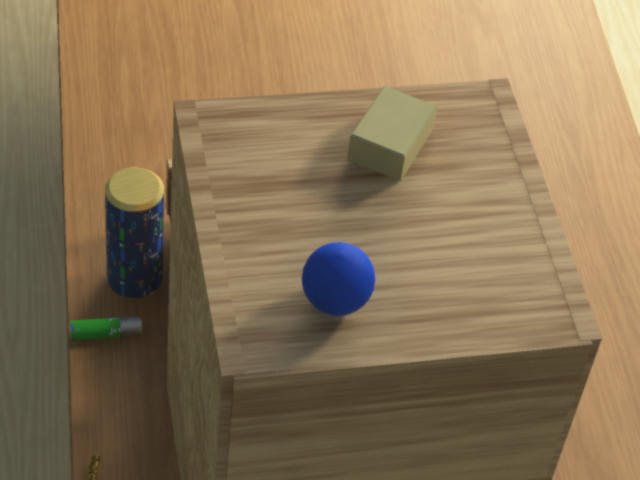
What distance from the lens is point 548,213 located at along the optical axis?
118.1 centimetres

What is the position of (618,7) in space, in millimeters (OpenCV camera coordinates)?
(516, -402, 2834)

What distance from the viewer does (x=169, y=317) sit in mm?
1412

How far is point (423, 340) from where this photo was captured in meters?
1.097

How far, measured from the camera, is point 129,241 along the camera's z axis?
1491mm

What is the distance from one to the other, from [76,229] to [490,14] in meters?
0.562

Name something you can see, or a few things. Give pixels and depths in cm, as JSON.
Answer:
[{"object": "block", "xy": [391, 133], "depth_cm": 118.2}, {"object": "ball", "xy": [338, 278], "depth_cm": 106.8}]

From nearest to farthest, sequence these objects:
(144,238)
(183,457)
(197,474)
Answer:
(197,474)
(183,457)
(144,238)

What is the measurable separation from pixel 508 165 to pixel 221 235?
8.83 inches

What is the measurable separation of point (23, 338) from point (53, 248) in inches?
6.56

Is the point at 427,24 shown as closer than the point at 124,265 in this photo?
No

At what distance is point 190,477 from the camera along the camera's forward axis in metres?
1.342

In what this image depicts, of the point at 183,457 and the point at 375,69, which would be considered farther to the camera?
the point at 375,69

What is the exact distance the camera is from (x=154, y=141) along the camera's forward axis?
1696 millimetres

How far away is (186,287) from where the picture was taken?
1.244 meters

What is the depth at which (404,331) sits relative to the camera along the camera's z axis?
1.100 metres

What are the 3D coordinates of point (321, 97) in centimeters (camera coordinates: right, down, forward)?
(0.1, -10.8, 123.9)
